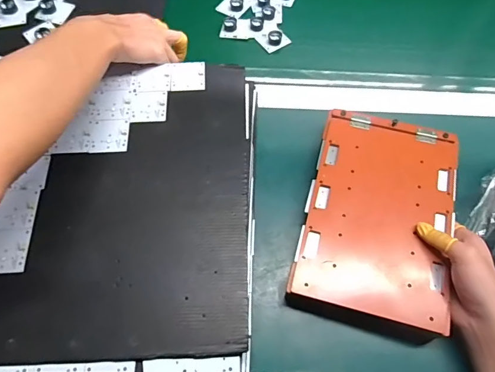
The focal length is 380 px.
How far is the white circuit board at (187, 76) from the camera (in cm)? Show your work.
Edges: (170, 76), (205, 76)
Real span ≈ 4.7 cm
Apparent span = 205 - 170 = 35 px
Depth = focal length · real span / apparent span = 380 · 4.7 / 35 = 51.0 cm
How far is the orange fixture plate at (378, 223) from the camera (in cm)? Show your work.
Edges: (409, 123), (363, 327)
Real span ≈ 25.1 cm
Apparent span = √((409 - 363)² + (327 - 123)²) = 209 px
Depth = focal length · real span / apparent span = 380 · 25.1 / 209 = 45.6 cm
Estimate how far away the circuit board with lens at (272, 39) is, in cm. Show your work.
Edges: (263, 27), (283, 47)
Real span ≈ 4.7 cm
Apparent span = √((283 - 263)² + (47 - 27)²) = 28 px
Depth = focal length · real span / apparent span = 380 · 4.7 / 28 = 63.8 cm
